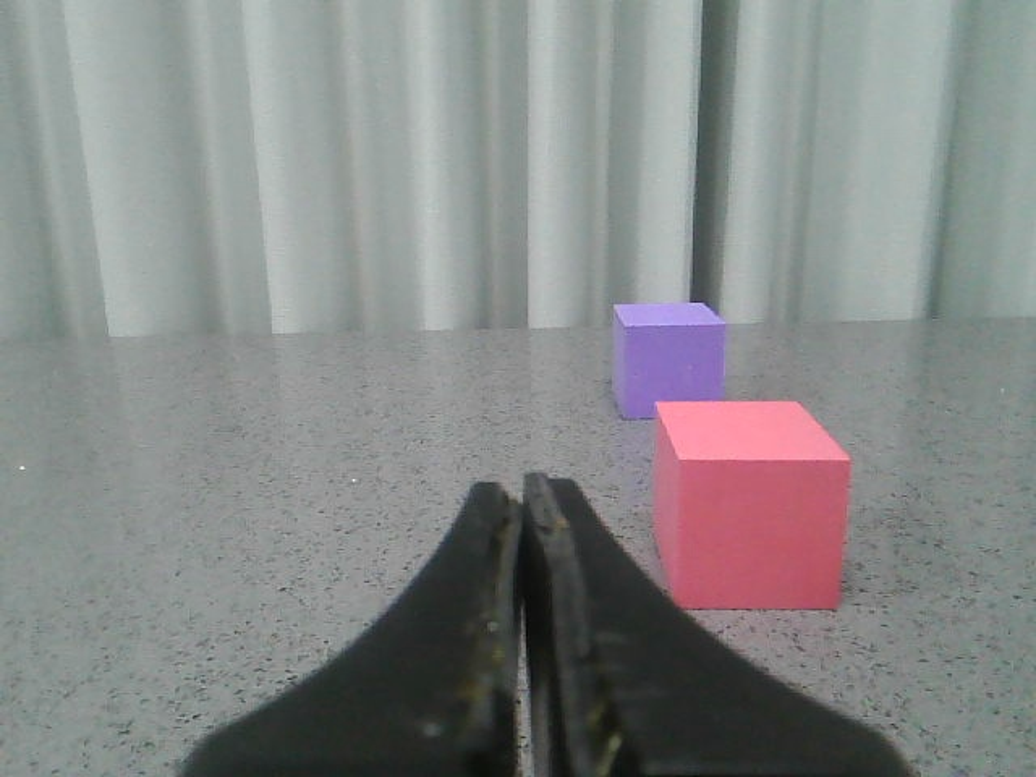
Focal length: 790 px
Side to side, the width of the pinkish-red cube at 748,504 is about 0.076 m.
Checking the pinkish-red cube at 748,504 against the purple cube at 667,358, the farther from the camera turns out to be the purple cube.
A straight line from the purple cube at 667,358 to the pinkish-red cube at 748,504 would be 0.201 m long.
